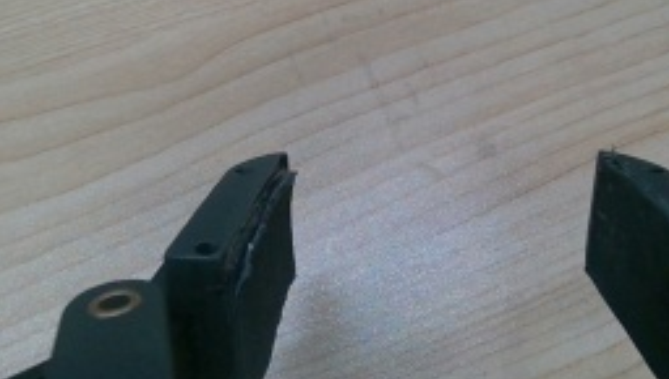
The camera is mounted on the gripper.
[request] Is pixel (126, 320) more in the foreground than pixel (419, 84)? True or false?
[reply] true
[request] Which of pixel (544, 189) and pixel (181, 45) is at the front, depth-wise?
[reply] pixel (544, 189)
[request] Who's closer to the camera, pixel (64, 90) or pixel (244, 304)?
[reply] pixel (244, 304)
[request] Pixel (218, 142) — depth? I need it in inches. Digits only.
[reply] 6.1
[request] What's the length of the vector from pixel (218, 142) to pixel (419, 84)? I need it in inches. Digits only.
[reply] 2.3
[request] If you stretched a string from pixel (64, 90) straight to pixel (181, 45), how long would it be? I need it in inches. Digits only.
[reply] 1.4
